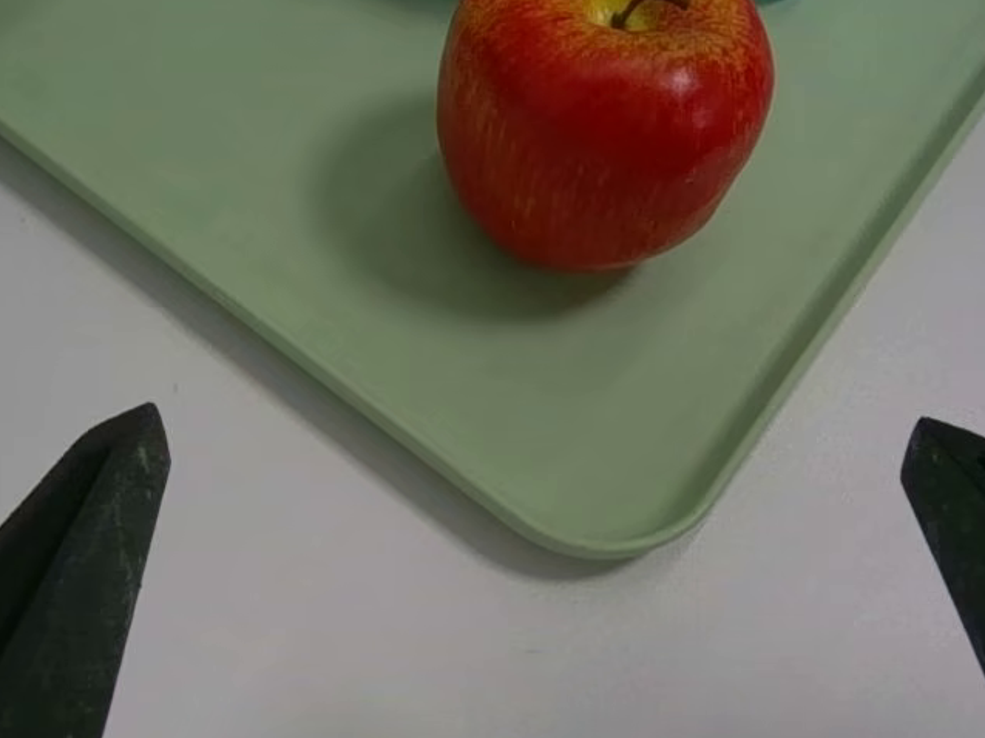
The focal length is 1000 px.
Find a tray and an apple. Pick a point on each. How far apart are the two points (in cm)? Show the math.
Tray: at (193, 48), depth ≈ 28.0 cm
Apple: at (605, 71), depth ≈ 20.9 cm
Difference in the image plane ≈ 11.2 cm
Depth difference = 28.0 − 20.9 = 7.1 cm
Straight-line distance = √(difference in the image plane² + depth difference²) = √(11.2² + 7.1²) = 13.3 cm
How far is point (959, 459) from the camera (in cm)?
11.0
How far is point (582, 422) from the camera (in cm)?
25.2
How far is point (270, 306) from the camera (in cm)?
25.1
